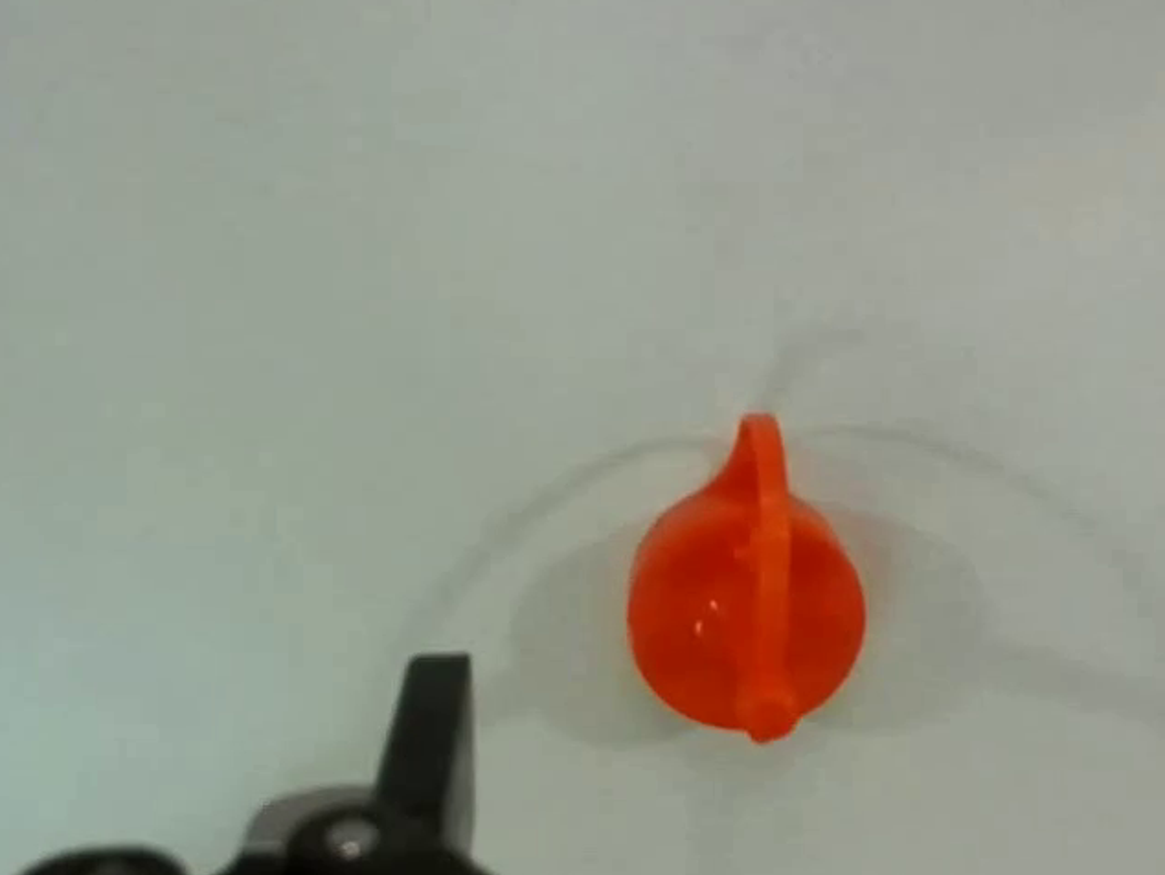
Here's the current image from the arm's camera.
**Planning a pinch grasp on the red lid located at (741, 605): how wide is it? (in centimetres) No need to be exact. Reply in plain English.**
A gripper closing on the red lid located at (741, 605) needs an opening of about 4 centimetres.

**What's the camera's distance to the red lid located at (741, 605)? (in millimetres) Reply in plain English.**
The range from the camera to the red lid located at (741, 605) is 225 millimetres.

